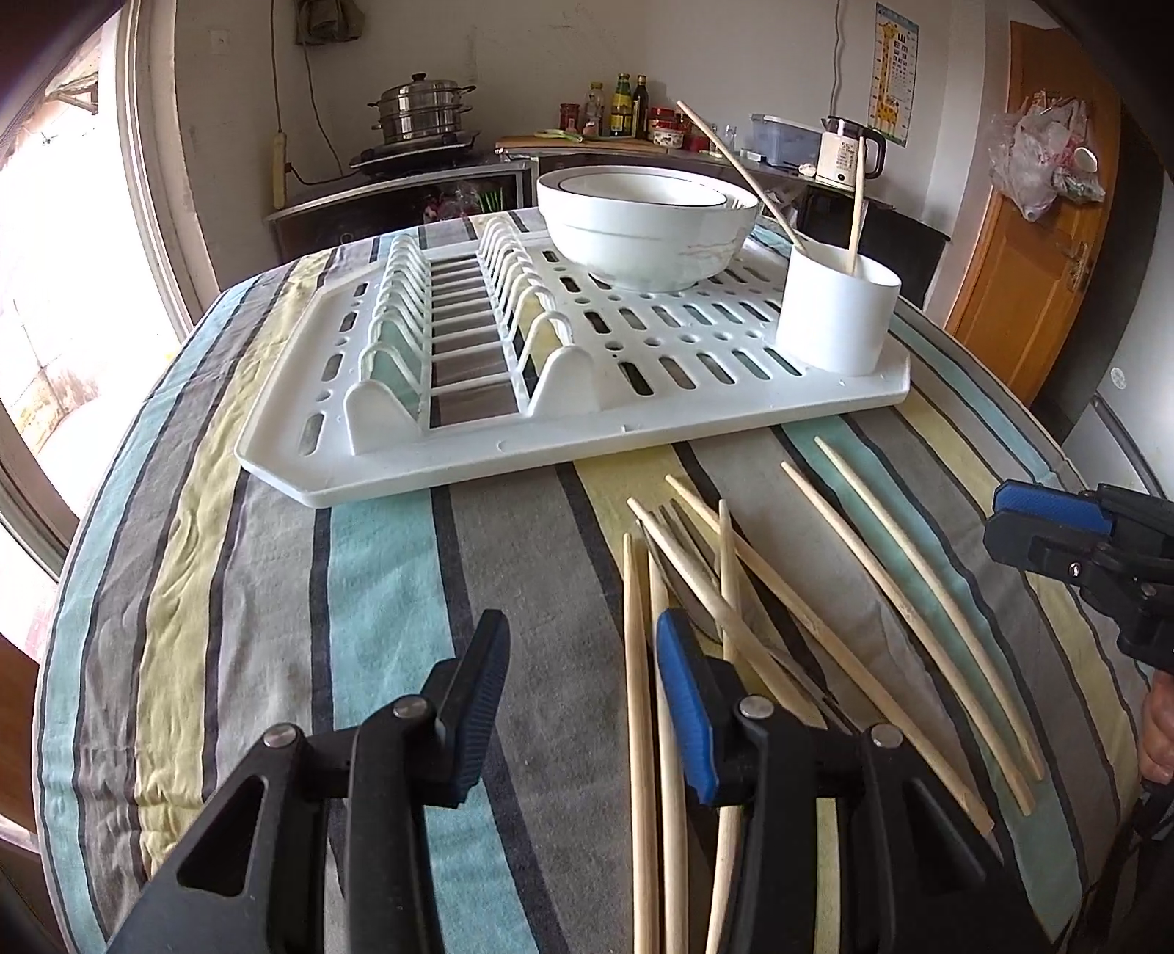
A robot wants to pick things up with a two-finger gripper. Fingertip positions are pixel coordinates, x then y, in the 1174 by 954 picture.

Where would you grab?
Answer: [[632, 600], [771, 580]]

